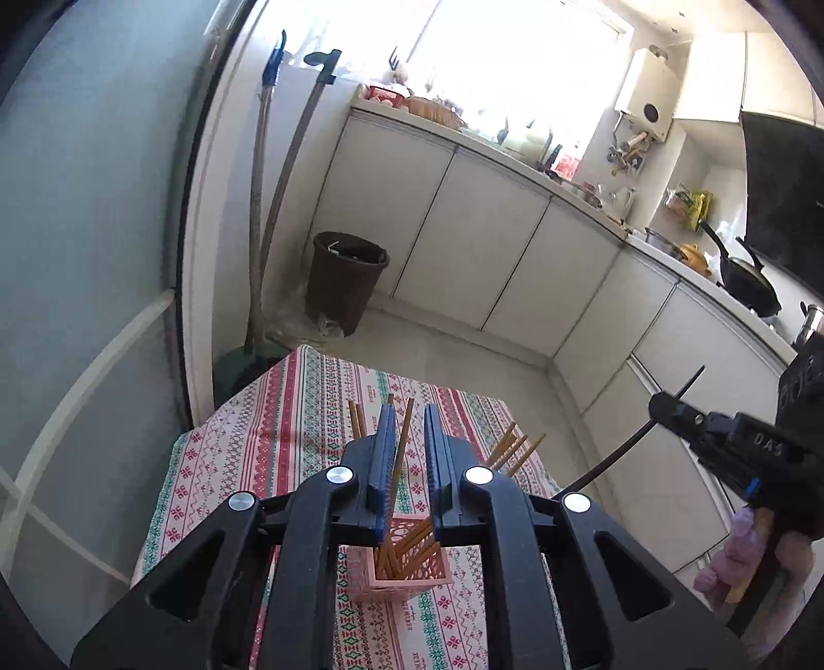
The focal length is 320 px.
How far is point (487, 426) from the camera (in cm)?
57.0
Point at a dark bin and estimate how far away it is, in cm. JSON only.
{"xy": [344, 273], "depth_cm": 92.0}
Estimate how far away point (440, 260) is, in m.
1.183
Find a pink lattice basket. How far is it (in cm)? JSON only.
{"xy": [433, 573], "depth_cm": 24.0}
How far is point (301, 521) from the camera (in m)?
0.061
